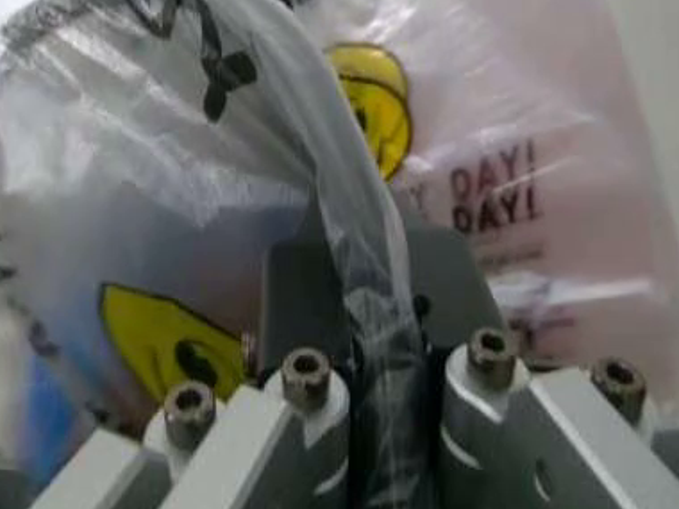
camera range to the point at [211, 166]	0.149 metres.
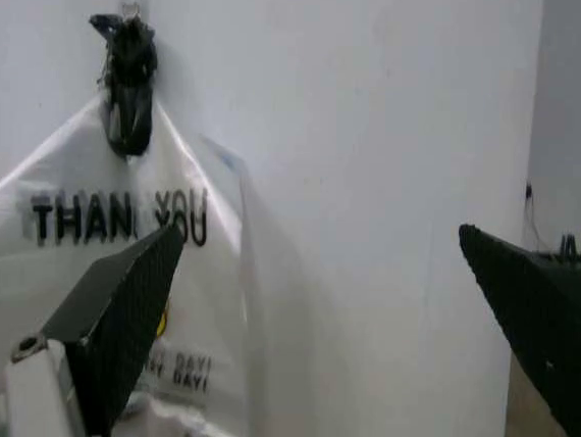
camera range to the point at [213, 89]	0.418 metres.
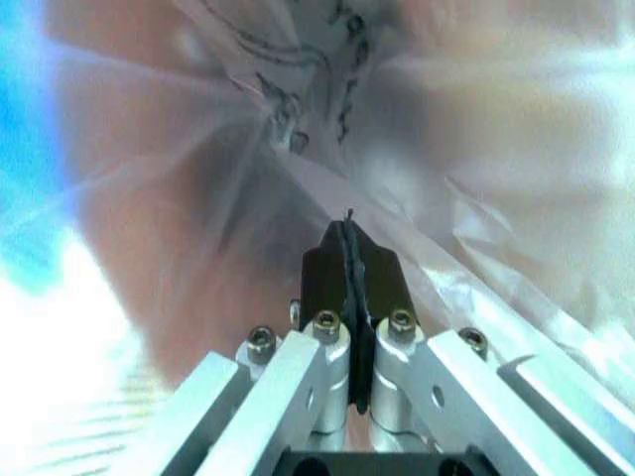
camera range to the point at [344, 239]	0.127 metres.
